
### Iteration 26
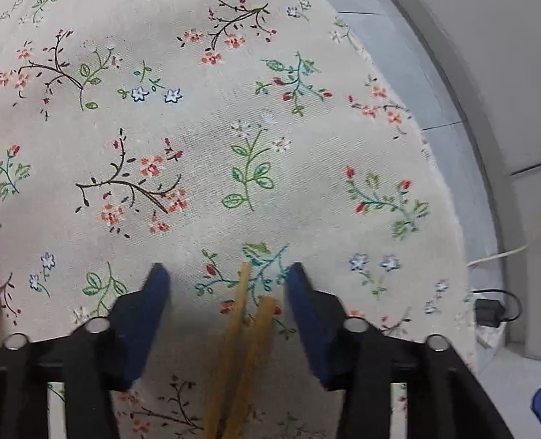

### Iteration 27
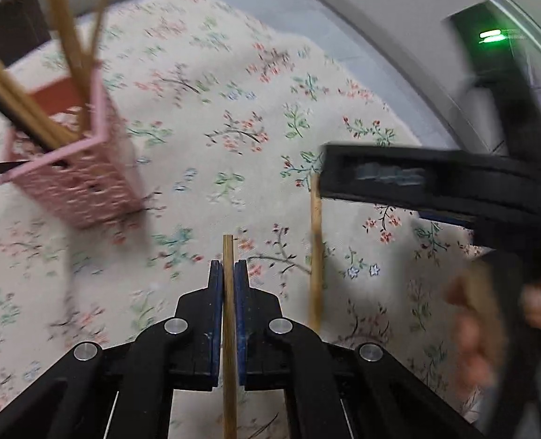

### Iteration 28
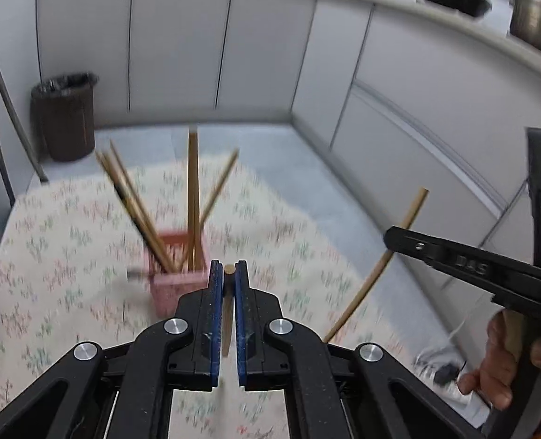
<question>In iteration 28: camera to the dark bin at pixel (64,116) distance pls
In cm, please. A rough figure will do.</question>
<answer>78 centimeters</answer>
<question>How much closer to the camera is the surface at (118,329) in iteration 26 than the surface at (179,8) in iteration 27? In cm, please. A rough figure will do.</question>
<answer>24 centimeters</answer>
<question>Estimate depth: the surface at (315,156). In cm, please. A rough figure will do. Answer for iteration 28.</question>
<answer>132 centimeters</answer>
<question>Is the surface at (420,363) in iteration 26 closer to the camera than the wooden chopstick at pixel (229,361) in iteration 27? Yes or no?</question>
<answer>yes</answer>
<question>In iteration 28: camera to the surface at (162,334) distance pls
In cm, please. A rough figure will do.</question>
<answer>7 centimeters</answer>
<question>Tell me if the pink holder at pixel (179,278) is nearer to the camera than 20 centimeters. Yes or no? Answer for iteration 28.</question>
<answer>no</answer>
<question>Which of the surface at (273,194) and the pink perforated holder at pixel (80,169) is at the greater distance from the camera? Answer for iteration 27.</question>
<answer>the surface at (273,194)</answer>
